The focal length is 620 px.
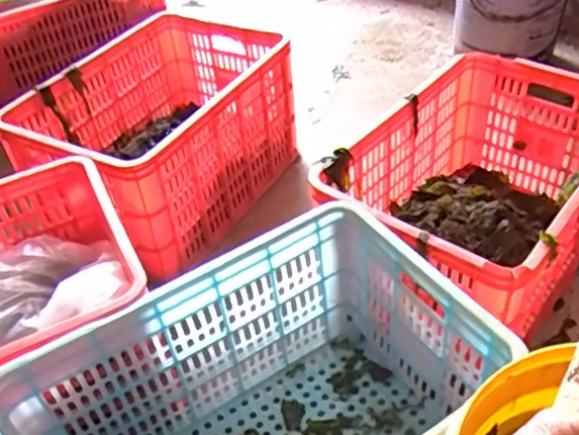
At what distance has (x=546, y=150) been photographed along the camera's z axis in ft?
4.043

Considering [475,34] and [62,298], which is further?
[475,34]

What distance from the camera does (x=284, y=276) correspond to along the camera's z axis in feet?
2.948

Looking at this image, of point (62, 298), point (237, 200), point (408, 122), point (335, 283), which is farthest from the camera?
point (237, 200)

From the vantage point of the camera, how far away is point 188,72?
1.568m

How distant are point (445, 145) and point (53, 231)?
0.786 metres

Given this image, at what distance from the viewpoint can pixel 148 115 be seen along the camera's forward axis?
151.6 cm

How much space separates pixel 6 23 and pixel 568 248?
1356 millimetres

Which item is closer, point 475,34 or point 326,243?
point 326,243

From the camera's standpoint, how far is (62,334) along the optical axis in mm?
762

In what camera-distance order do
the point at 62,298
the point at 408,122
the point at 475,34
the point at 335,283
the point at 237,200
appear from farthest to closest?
the point at 475,34, the point at 237,200, the point at 408,122, the point at 335,283, the point at 62,298

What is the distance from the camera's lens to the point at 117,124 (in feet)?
4.753

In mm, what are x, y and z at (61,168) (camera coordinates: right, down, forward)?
(-378, -81, 1041)

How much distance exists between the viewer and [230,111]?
47.94 inches

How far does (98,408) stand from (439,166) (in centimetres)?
82.6

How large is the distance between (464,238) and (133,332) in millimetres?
563

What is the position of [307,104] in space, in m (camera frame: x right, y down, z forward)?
(0.050, -0.307, 1.693)

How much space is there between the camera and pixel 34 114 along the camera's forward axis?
47.71 inches

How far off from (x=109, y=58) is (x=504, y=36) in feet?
3.383

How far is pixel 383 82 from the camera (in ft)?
5.862

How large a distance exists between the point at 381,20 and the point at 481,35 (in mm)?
474

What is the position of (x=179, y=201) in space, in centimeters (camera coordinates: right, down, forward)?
(-20.0, -2.8, 113.6)

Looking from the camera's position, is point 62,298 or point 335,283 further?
point 335,283
